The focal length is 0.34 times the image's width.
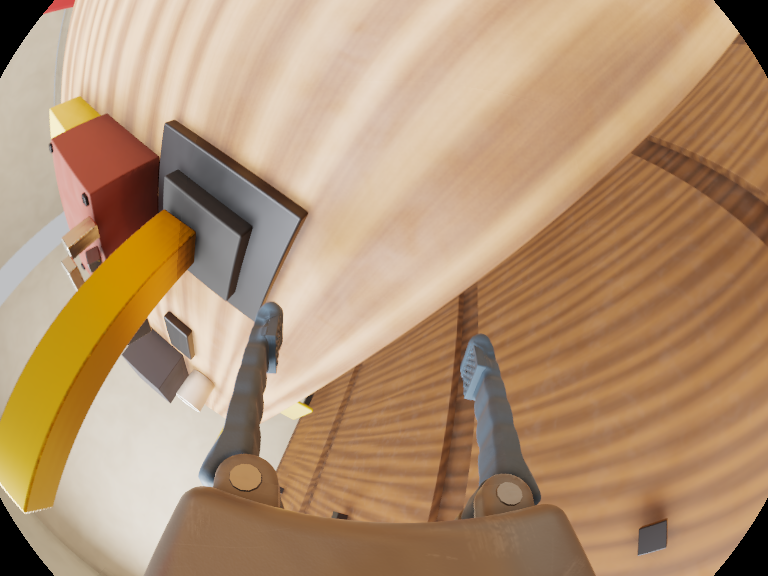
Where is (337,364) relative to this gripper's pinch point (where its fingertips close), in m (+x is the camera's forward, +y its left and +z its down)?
(0.107, 0.046, 0.050)

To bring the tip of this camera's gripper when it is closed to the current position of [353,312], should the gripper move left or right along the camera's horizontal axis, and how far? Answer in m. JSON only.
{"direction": "left", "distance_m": 0.020}

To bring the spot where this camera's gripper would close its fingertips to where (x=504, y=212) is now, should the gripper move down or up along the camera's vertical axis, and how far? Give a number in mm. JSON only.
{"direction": "up", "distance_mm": 77}

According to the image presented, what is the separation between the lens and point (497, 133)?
10.7 centimetres

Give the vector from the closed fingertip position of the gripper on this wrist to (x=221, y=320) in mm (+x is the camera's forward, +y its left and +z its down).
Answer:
(126, 208, 8)

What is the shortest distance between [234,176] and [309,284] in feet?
0.34

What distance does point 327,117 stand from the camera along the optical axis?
0.12 metres

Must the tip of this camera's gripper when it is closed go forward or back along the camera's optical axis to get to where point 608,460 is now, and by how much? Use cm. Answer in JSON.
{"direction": "forward", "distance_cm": 6.7}

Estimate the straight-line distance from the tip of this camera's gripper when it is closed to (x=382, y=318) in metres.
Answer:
0.04

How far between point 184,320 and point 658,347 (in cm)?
80.2

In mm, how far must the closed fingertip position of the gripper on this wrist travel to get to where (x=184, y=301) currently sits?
312

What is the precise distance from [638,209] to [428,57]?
70.2cm

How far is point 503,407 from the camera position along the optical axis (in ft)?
0.34

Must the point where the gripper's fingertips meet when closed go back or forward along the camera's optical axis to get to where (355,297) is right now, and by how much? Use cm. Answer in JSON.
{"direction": "forward", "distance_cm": 3.2}

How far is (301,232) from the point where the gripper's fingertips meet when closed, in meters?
0.09

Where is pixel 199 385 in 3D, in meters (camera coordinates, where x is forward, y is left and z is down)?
(0.493, 0.441, 0.233)

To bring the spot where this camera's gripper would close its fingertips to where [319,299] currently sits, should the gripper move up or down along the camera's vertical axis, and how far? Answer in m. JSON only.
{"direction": "up", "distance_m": 0.025}

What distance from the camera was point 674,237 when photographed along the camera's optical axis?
0.30 m

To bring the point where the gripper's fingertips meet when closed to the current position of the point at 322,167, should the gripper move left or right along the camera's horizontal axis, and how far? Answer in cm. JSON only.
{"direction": "left", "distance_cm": 3.1}

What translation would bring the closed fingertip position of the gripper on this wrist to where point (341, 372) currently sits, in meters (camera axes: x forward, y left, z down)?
(0.117, 0.044, 0.062)
